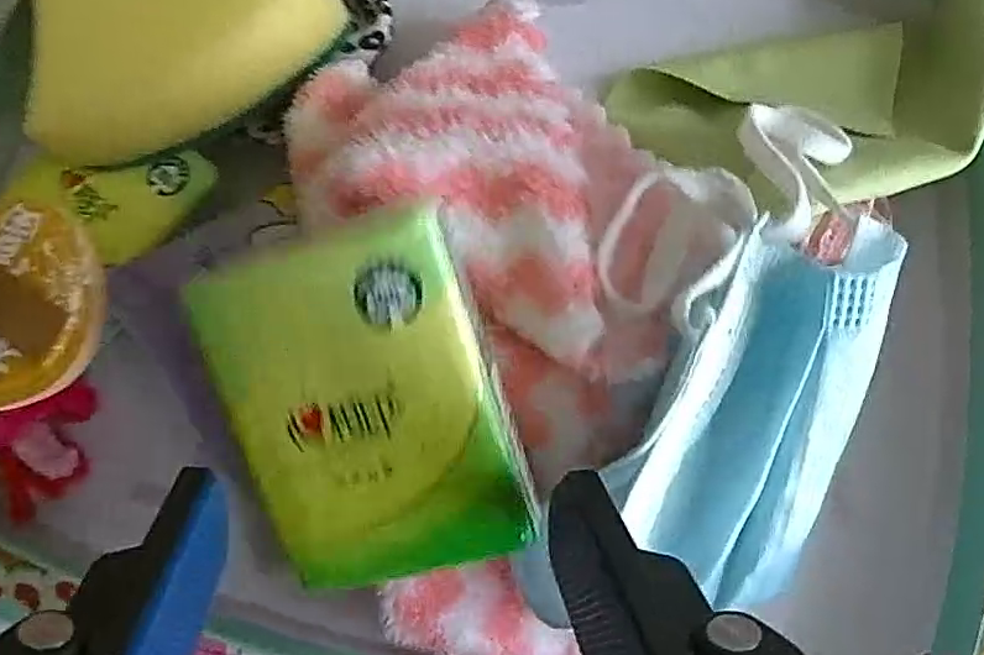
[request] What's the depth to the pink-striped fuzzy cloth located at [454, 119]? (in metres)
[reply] 0.141
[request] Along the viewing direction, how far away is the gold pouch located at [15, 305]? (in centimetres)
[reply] 15.6
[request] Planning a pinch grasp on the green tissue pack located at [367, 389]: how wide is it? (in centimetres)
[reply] 4.6
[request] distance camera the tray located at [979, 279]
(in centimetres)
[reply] 16.4
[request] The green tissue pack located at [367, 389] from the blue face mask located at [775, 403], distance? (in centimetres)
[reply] 7.3
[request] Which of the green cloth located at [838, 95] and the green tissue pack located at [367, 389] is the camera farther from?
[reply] green cloth
